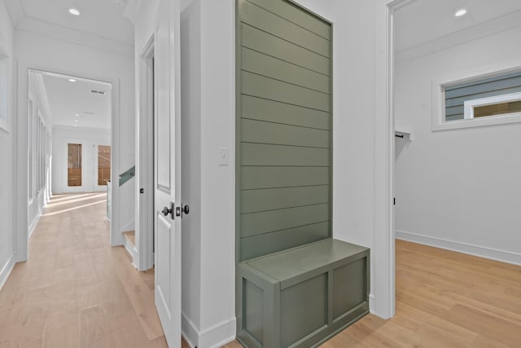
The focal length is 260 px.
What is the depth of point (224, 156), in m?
1.66
